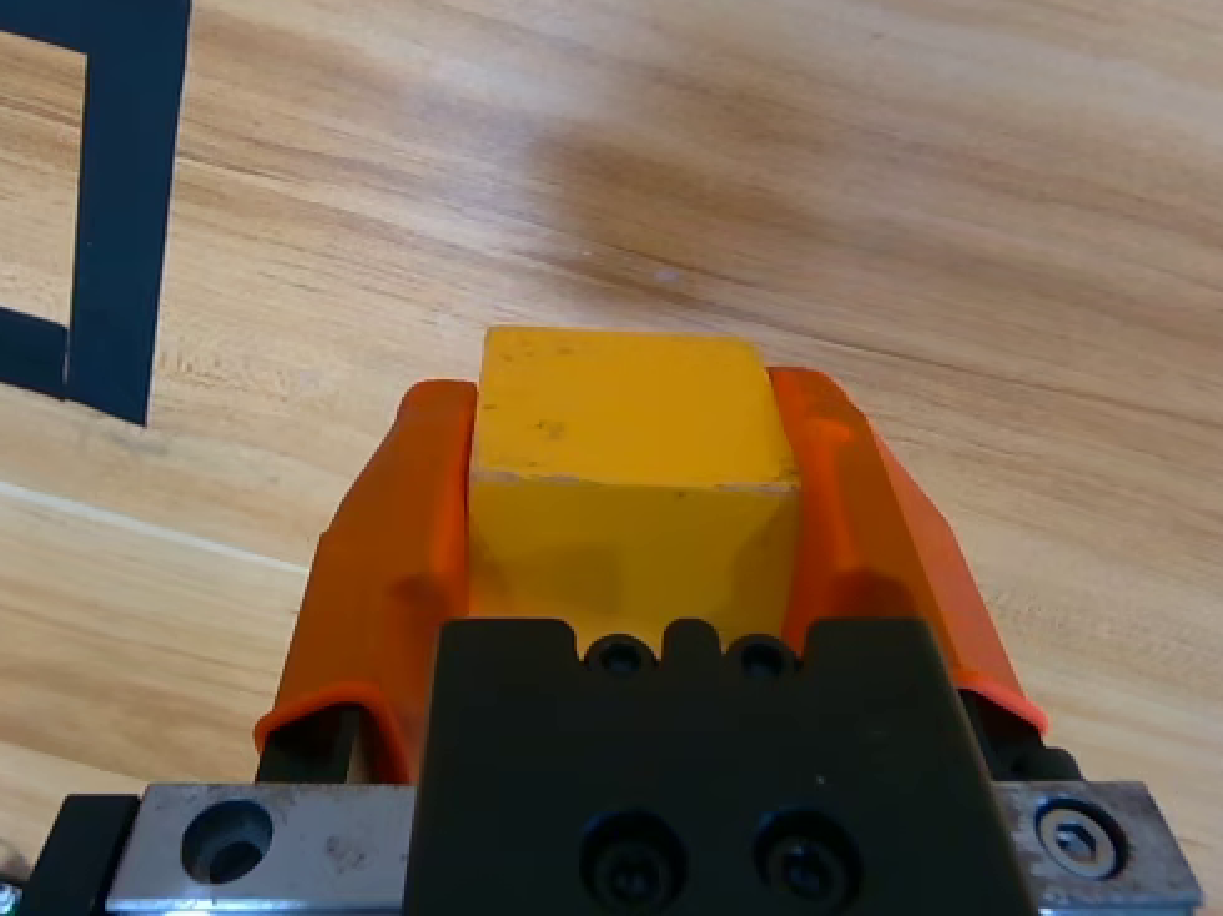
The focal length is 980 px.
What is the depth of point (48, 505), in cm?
24.2
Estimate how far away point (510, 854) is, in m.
0.064
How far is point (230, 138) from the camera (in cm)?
19.9
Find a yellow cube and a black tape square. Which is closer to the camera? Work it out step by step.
Yellow cube: pixel (632, 475), depth: about 11.9 cm
Black tape square: pixel (98, 6), depth: about 19.1 cm
Compare the depths: 11.9 < 19.1
Answer: yellow cube
